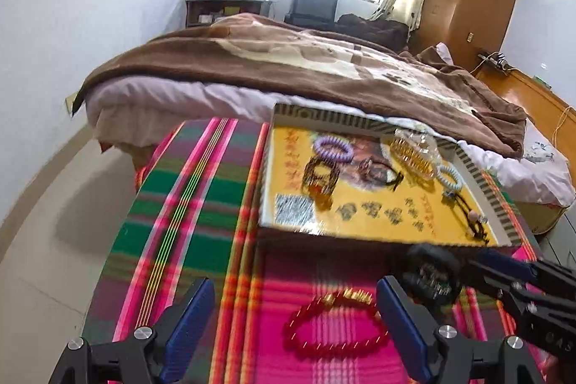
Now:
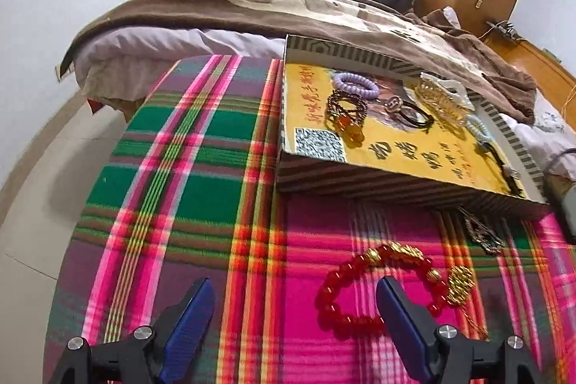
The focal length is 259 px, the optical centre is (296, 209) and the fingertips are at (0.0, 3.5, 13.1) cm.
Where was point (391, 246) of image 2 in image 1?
[344, 293]
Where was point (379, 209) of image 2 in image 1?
[339, 262]
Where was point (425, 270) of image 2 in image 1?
[373, 311]
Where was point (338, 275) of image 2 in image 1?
[300, 313]
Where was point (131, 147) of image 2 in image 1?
[145, 207]
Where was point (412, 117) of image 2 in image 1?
[382, 176]
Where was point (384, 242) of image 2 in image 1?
[340, 288]
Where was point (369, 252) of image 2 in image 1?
[324, 297]
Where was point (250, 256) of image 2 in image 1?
[236, 297]
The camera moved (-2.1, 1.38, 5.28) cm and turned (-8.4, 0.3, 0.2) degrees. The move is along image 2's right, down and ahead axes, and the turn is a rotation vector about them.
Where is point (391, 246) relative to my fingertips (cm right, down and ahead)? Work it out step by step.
In image 1: (344, 293)
Lens distortion: small
With the camera's turn undone = (344, 293) rotated by (8.4, -0.3, -0.2) degrees = (341, 252)
Shift in x = 341 - 391 = -50 px
Pixels from centre = 341 - 296 = 45 px
Depth = (focal length * move right - pixels from centre * move ahead) / shift = (259 * (-2.1) - 45 * 5.28) / (-50) = (-543.9 - 237.6) / (-50) = -781.5 / (-50) = 15.6 cm
Right of the camera ≈ 6.0 cm
Down from the camera ≈ 2.4 cm
Offset = (right, down, depth) - fingertips = (6.0, 2.4, 15.6) - (0.0, 3.5, 13.1) = (6.0, -1.1, 2.5) cm
Would the fingertips close on that exact spot? no
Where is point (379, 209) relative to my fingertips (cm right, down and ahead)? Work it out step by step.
In image 1: (339, 262)
Lens distortion: small
With the camera's turn undone = (339, 262) rotated by (8.4, -0.3, -0.2) degrees = (337, 223)
Shift in x = 337 - 379 = -42 px
Pixels from centre = 337 - 296 = 41 px
Depth = (focal length * move right - pixels from centre * move ahead) / shift = (259 * (-2.1) - 41 * 5.28) / (-42) = (-543.9 - 216.48) / (-42) = -760.38 / (-42) = 18.1 cm
Right of the camera ≈ 6.0 cm
Down from the camera ≈ -0.1 cm
Offset = (right, down, depth) - fingertips = (6.0, -0.1, 18.1) - (0.0, 3.5, 13.1) = (6.0, -3.6, 5.0) cm
Would the fingertips close on that exact spot? no
